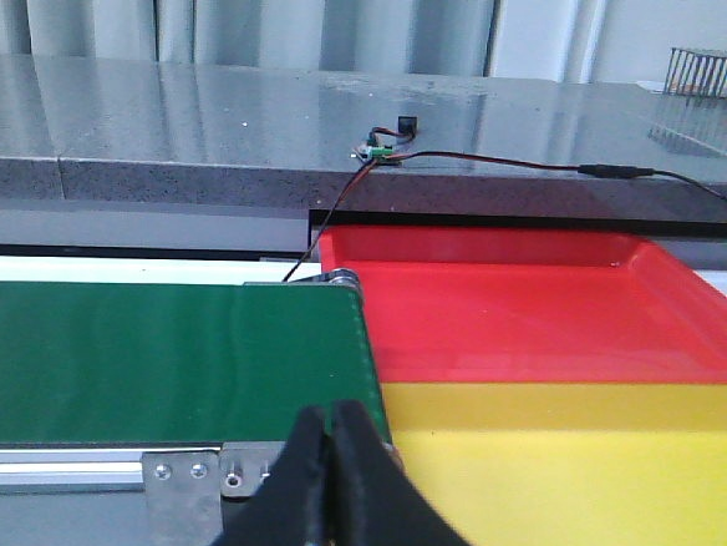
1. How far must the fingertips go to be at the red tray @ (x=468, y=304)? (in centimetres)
43.1
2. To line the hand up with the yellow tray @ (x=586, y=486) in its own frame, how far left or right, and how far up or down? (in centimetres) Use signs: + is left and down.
(-14.5, 15.6)
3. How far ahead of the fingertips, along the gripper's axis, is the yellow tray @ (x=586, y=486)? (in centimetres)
18.3
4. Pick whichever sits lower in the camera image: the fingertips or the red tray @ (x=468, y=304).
the fingertips
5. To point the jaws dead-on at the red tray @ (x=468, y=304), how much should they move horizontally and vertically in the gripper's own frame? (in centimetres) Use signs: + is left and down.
(-12.4, 13.1)
